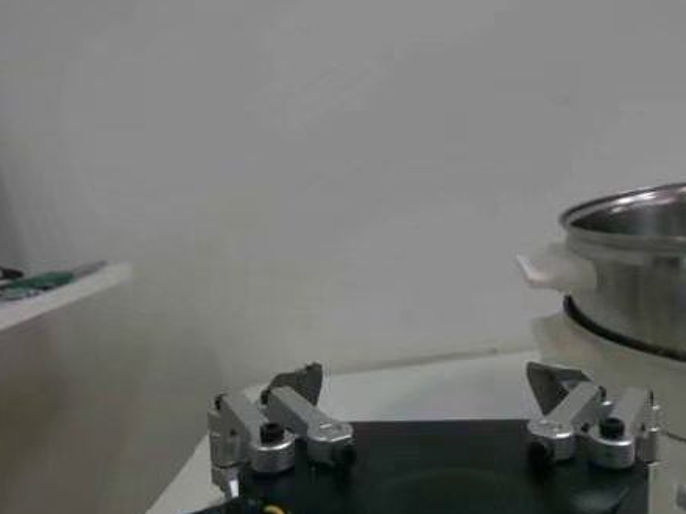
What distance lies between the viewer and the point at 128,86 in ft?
2.37

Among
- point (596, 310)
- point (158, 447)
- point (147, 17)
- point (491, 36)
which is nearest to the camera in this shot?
point (596, 310)

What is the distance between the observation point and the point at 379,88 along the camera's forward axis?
2.182 feet

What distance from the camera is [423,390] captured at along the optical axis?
2.084 ft

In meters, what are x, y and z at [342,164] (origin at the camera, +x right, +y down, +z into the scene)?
(0.001, -0.124, 0.692)

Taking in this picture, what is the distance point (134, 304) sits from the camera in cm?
78.3

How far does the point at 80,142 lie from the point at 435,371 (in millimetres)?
583

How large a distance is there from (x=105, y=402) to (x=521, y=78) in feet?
2.50

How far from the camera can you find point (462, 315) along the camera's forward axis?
0.70 metres

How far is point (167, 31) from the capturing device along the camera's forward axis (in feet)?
2.29

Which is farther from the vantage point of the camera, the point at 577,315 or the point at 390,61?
the point at 390,61

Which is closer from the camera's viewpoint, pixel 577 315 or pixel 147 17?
pixel 577 315

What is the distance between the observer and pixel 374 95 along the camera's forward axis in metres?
0.67

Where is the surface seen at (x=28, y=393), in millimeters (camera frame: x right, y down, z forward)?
(-481, 210, 841)

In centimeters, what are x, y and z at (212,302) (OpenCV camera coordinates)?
(-18.4, 6.6, 76.2)

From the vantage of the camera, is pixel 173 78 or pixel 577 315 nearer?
pixel 577 315

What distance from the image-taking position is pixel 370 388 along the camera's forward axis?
2.196 ft

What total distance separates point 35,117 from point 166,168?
0.647 feet

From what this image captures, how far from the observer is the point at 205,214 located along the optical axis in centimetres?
73.9

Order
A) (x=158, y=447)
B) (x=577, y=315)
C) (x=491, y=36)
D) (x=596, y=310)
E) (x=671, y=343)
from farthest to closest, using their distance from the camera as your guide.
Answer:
(x=158, y=447) > (x=491, y=36) > (x=577, y=315) > (x=596, y=310) > (x=671, y=343)

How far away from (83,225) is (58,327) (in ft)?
0.54

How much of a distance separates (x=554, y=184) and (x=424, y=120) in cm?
18.9

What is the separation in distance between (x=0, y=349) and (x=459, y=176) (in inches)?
28.88
